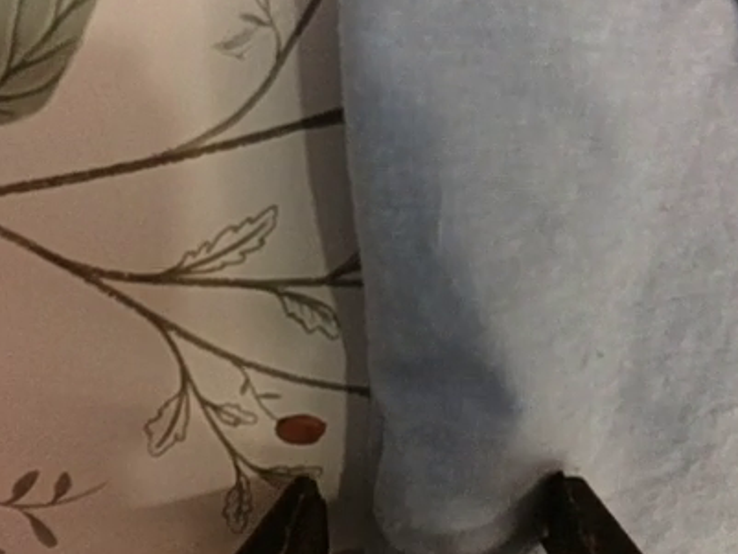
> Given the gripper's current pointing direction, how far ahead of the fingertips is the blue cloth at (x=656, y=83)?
Approx. 0.017 metres.
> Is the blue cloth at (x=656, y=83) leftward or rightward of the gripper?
right
